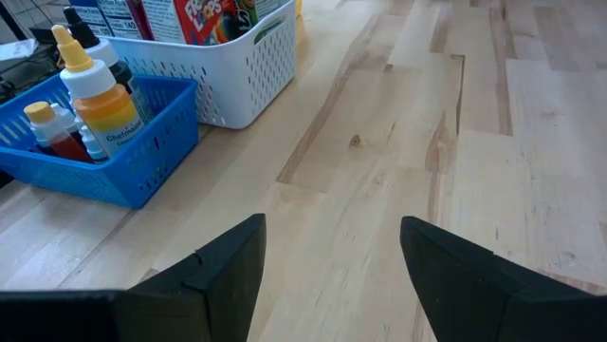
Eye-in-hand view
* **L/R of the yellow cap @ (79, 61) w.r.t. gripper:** left
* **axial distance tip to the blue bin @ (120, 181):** 10 centimetres
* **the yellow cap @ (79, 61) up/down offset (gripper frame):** 6 centimetres up
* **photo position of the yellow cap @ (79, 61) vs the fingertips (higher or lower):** higher
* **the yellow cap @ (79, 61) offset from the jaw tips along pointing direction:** 10 centimetres
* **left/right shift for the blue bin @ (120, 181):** 14 centimetres left
